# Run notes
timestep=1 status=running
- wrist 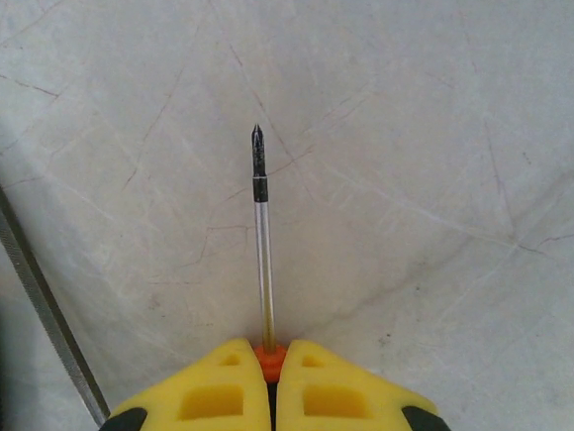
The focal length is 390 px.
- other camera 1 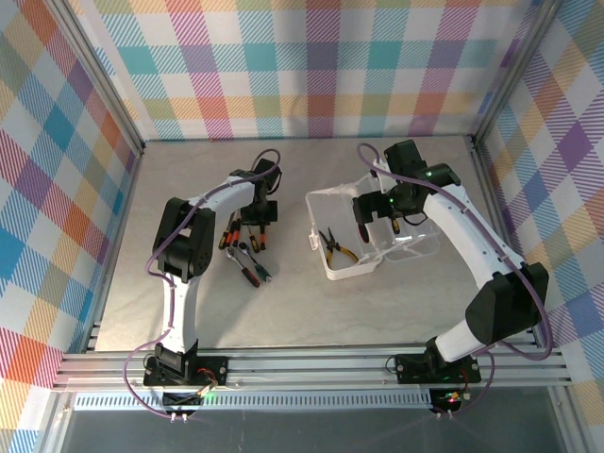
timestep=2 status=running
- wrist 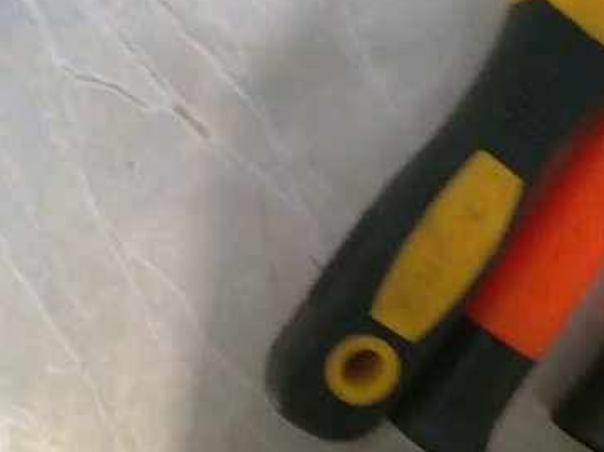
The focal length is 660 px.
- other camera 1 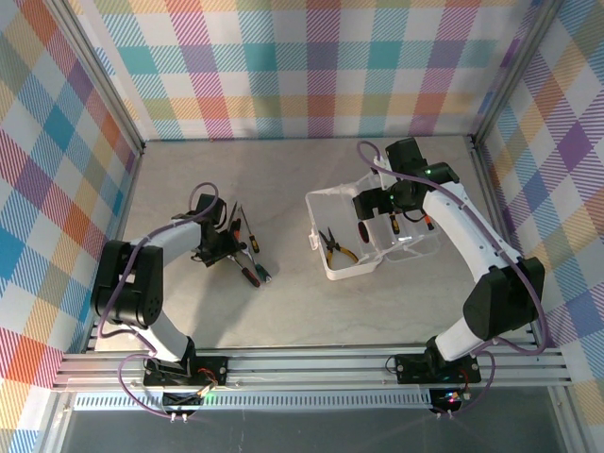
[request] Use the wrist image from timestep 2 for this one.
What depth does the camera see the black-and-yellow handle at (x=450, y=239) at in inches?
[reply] 2.8 inches
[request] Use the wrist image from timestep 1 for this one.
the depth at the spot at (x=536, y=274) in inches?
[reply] 3.6 inches
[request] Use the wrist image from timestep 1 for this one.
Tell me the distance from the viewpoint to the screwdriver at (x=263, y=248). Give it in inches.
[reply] 3.5 inches
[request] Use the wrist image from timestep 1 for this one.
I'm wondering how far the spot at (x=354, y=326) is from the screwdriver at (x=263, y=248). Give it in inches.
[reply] 1.2 inches
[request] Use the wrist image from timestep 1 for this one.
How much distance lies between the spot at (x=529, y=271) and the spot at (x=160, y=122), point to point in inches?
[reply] 3.5 inches
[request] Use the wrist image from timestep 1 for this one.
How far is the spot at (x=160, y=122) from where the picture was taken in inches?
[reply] 3.2 inches
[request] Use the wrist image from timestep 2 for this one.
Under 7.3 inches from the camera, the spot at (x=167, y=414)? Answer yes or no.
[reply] yes
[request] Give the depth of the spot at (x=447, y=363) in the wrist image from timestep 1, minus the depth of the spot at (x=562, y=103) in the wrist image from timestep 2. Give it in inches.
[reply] 0.9 inches
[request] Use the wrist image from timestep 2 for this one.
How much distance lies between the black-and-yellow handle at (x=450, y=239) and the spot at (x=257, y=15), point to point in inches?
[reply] 1.4 inches
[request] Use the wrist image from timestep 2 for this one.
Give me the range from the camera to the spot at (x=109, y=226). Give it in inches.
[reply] 3.2 inches
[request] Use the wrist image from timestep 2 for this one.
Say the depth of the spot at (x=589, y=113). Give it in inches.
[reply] 3.1 inches
